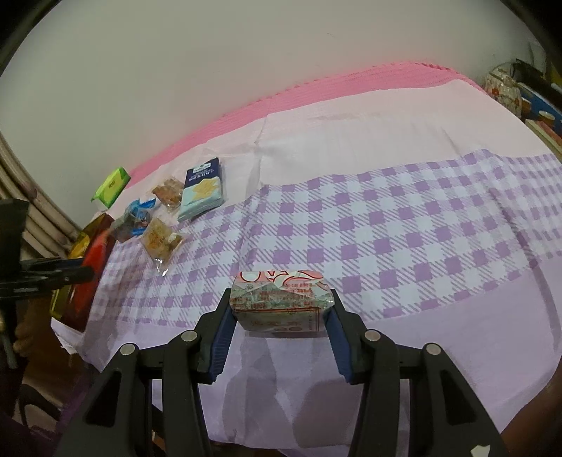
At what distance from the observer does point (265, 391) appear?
112 mm

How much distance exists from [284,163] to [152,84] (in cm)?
50.9

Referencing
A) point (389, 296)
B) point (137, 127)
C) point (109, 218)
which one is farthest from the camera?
point (137, 127)

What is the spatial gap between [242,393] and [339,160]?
0.228 metres

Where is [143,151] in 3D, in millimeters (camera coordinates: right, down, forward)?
(-452, -289, 571)

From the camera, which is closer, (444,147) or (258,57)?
(444,147)

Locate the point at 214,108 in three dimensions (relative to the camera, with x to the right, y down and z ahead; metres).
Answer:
(-0.177, -0.350, 0.486)

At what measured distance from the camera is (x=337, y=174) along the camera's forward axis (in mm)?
201

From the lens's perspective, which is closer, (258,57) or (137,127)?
(258,57)

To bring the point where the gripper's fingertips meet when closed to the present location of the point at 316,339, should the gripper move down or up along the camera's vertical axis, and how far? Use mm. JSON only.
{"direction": "down", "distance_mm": 25}

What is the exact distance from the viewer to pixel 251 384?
0.384ft

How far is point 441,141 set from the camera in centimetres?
17.7

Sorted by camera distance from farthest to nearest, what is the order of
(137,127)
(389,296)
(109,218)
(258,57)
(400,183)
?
(137,127) > (258,57) > (109,218) > (400,183) > (389,296)

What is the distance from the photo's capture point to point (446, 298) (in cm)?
10.3

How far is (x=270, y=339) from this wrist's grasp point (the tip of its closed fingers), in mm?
31

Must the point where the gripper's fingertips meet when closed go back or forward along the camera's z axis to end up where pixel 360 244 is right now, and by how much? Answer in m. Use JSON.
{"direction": "forward", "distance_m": 0.020}

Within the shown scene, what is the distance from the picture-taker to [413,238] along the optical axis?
0.443 feet

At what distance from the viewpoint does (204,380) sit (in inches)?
2.38

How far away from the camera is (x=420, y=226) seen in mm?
137

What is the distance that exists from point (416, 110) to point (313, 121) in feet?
0.531

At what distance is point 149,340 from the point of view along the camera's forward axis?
0.548 feet

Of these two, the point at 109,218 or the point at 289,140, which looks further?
the point at 109,218

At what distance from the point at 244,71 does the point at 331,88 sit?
0.722 feet

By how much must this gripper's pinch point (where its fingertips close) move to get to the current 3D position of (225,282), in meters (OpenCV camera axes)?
(-0.047, 0.000, 0.046)

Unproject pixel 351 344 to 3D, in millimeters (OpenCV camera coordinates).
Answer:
(27, 39, 71)

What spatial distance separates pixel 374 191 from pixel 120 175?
27.52 inches

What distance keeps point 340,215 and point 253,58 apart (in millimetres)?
477
